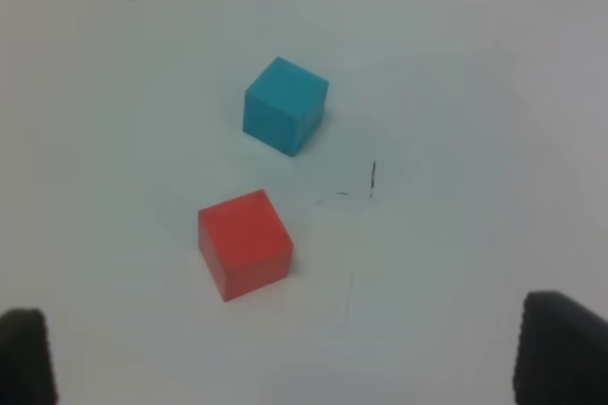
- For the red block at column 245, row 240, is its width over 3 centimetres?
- Yes
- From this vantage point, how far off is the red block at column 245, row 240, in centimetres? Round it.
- Maybe 36 centimetres.
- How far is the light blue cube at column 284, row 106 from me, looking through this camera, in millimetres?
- The depth is 412 millimetres.
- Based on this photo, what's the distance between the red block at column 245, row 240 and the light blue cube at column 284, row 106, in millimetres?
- About 97 millimetres, straight-line.
